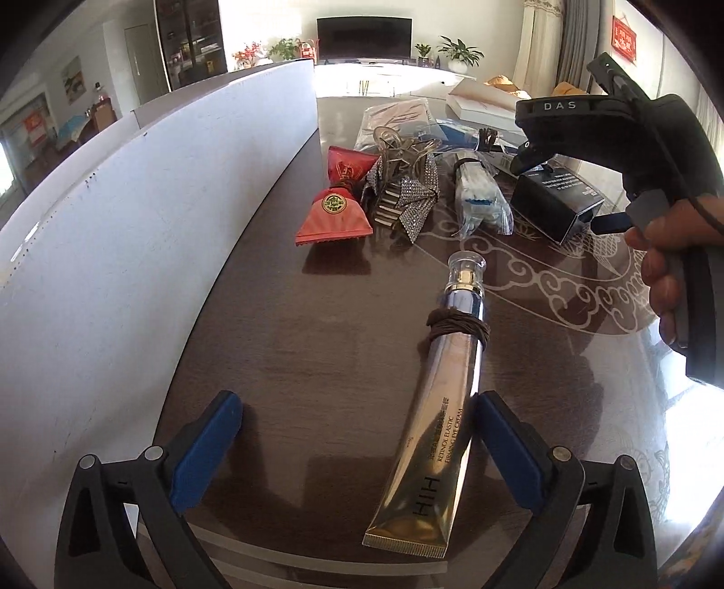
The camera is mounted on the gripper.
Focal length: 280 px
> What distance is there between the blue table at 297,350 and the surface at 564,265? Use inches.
blue table not found
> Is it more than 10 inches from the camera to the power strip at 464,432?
not found
> Estimate depth: the surface at 511,466. Use inches.
3
> Tell me the distance from the viewpoint to the surface at 429,306. Use inches.
6
> For this image, determine the depth of the desk at 317,344. Use inches.
5
